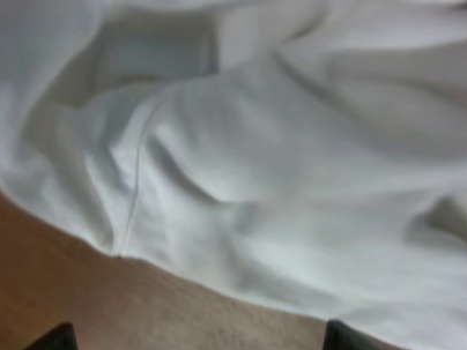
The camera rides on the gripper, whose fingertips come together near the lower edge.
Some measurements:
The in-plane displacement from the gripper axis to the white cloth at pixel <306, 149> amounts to 3.9 cm to the right and 3.1 cm up.
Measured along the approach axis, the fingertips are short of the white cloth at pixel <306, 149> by 6.4 cm.
